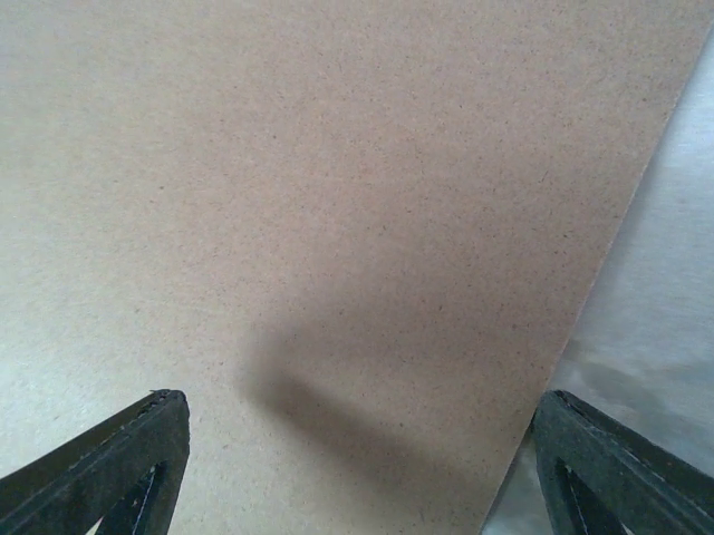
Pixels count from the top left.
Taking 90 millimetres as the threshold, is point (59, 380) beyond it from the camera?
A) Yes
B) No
A)
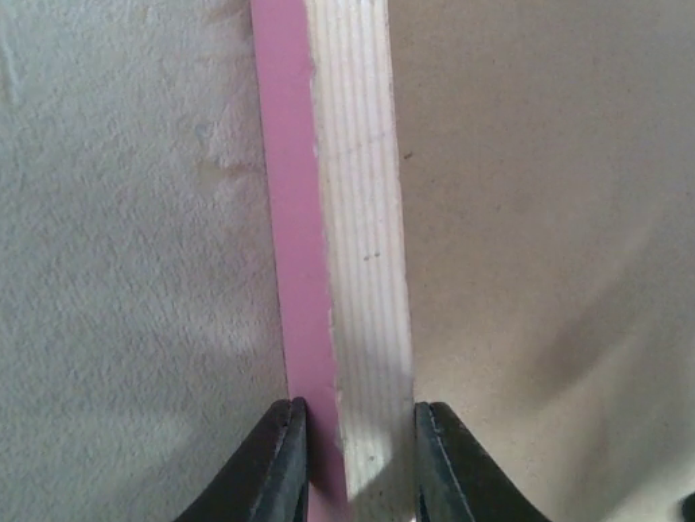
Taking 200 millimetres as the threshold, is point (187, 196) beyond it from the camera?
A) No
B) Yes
A)
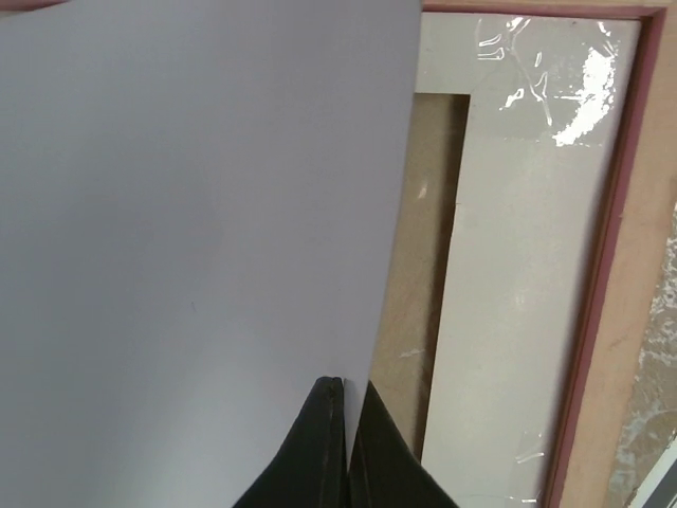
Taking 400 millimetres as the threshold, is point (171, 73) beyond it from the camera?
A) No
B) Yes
A)
